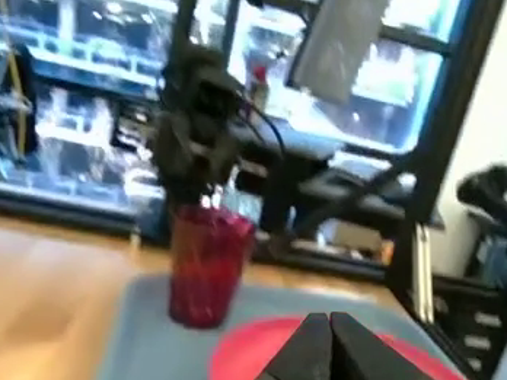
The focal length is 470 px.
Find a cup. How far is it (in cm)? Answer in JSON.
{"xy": [207, 265], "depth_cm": 48.1}
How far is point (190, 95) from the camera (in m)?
0.530
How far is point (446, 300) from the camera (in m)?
0.790
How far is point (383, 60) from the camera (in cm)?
313.3
